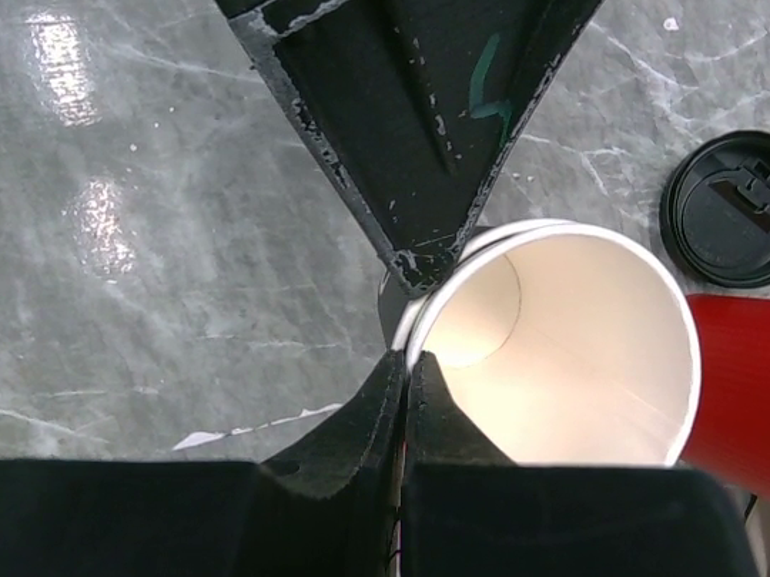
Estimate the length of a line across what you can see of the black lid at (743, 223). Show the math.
Physical size ≈ 9.1 cm
Edge pixels: (743, 131), (743, 287)
Size in the image = 287 − 131 = 156 px
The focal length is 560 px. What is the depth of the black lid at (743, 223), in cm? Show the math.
Distance from the camera = focal length × physical size / size in the image = 560 × 9.1 / 156 = 32.7 cm
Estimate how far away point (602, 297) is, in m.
0.173
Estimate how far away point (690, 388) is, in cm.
15.7
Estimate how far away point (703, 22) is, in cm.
34.8
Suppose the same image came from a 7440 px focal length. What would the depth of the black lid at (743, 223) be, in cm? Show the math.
Distance from the camera = focal length × physical size / size in the image = 7440 × 9.1 / 156 = 434.0 cm
